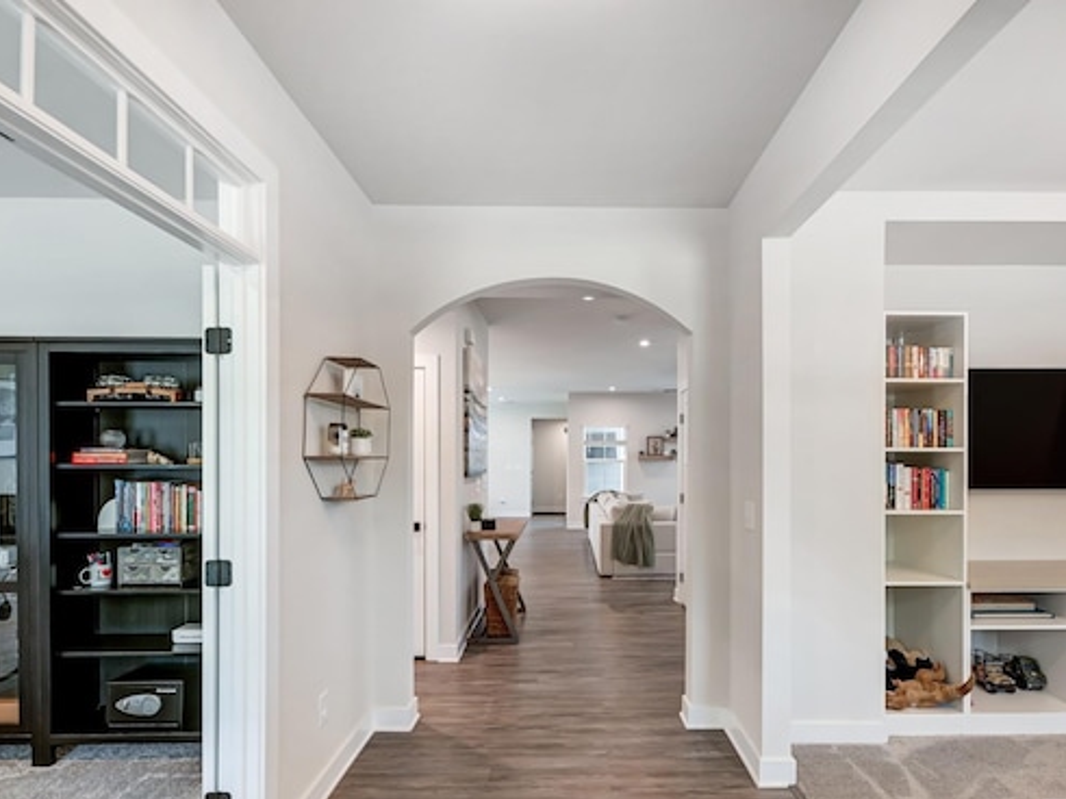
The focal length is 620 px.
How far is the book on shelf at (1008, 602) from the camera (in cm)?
328.3
